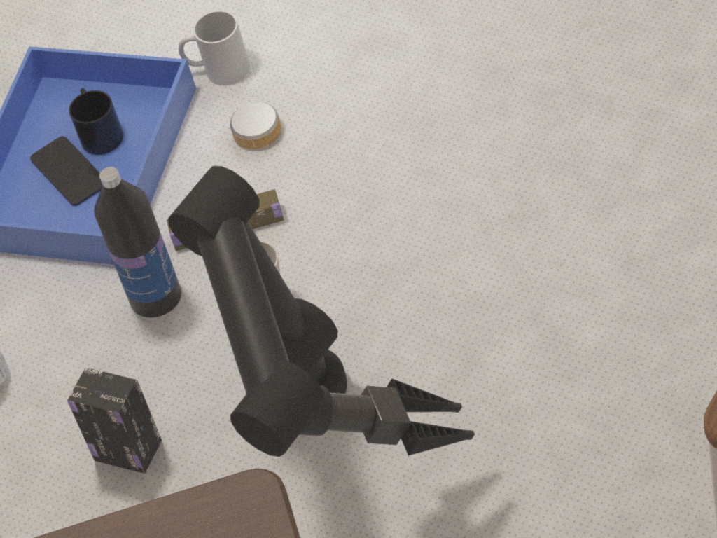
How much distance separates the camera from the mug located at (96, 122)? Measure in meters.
I'd estimate 4.13 meters.

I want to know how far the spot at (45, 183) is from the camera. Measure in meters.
About 4.18 meters.

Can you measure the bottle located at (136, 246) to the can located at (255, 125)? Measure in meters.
It's about 0.42 meters.

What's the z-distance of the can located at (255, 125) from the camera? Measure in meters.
Roughly 4.13 meters from the viewpoint.

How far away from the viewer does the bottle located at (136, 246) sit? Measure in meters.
3.81 meters from the camera.

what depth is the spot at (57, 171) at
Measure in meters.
It's roughly 4.18 meters from the lens.

